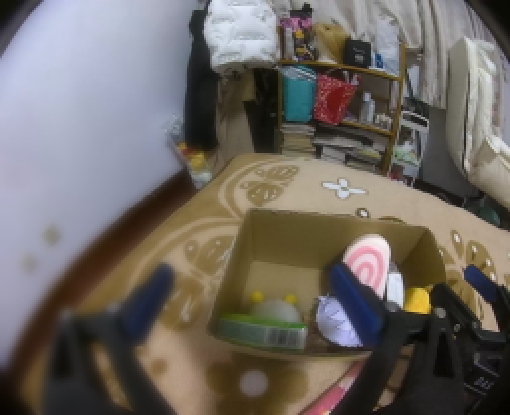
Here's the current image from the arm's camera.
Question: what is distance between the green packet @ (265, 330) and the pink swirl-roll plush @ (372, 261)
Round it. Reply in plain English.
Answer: I get 12 centimetres.

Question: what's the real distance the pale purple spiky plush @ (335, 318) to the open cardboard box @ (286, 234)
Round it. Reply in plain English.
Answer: Somewhere around 12 centimetres.

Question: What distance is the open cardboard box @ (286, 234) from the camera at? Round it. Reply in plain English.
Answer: It's roughly 24 centimetres from the lens.

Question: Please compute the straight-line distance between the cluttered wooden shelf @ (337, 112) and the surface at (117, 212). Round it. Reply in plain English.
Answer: It comes to 133 centimetres.

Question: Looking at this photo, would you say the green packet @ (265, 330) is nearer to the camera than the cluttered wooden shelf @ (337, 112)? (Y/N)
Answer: Y

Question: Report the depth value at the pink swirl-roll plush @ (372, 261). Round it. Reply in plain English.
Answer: It's roughly 17 centimetres from the lens.

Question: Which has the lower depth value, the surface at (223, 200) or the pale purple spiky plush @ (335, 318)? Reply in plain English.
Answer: That would be the pale purple spiky plush @ (335, 318).

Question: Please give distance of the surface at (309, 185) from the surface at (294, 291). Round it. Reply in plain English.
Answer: approx 27 centimetres

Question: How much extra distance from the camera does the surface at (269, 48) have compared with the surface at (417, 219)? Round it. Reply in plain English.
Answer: The gap is 30 centimetres.

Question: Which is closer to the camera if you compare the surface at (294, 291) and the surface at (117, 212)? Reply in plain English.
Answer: Going with the surface at (294, 291).

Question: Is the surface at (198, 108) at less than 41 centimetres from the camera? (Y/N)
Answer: N

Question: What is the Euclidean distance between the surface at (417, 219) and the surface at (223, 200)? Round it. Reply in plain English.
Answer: Roughly 47 centimetres in a straight line.

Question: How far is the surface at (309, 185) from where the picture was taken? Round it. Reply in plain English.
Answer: Estimated at 45 centimetres.

